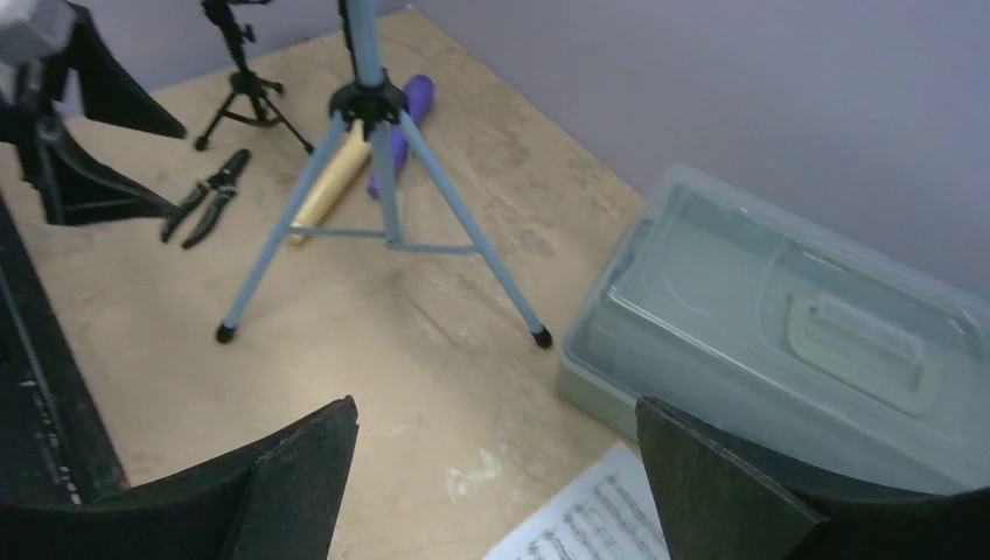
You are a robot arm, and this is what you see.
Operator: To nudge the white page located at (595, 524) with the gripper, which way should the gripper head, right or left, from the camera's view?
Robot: right
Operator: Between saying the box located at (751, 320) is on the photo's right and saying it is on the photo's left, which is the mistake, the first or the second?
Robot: the second
